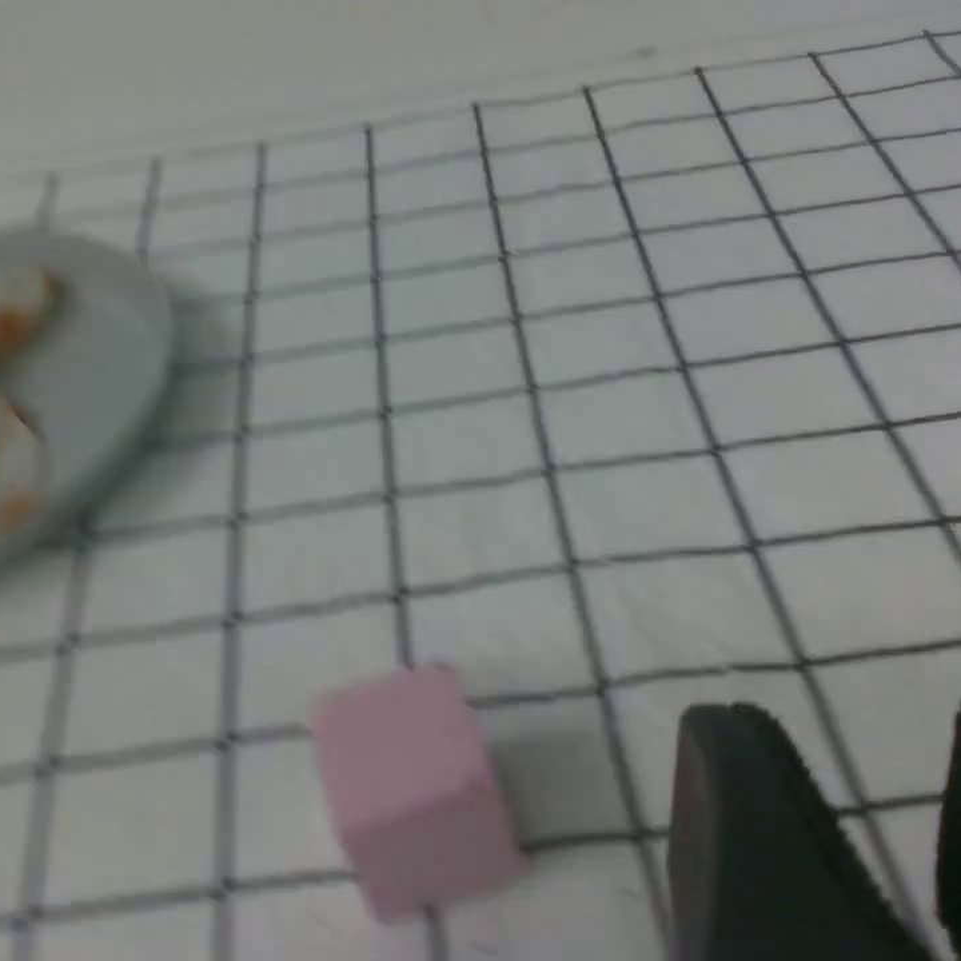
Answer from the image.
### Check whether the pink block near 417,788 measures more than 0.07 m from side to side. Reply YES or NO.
NO

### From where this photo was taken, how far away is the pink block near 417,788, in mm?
Approximately 243 mm

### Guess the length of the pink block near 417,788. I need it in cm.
Approximately 5.2 cm

